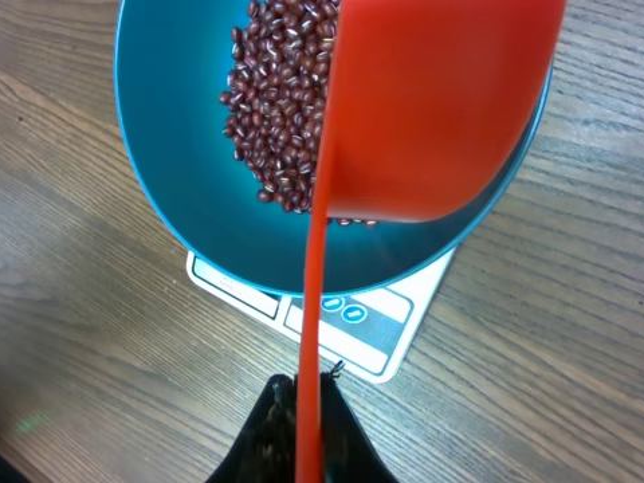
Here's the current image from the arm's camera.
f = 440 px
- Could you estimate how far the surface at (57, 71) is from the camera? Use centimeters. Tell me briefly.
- In this image, the depth of the surface at (57, 71) is roughly 32.9 centimeters.
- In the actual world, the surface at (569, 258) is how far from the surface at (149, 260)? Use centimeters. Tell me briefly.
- The surface at (569, 258) and the surface at (149, 260) are 27.5 centimeters apart.
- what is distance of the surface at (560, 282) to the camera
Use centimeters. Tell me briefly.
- The surface at (560, 282) sits 22.7 centimeters from the camera.
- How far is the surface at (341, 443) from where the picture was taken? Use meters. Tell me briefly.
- The surface at (341, 443) is at a depth of 0.064 meters.
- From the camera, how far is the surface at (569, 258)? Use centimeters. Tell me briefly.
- The surface at (569, 258) sits 22.4 centimeters from the camera.
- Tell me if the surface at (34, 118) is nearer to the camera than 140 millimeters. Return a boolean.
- false
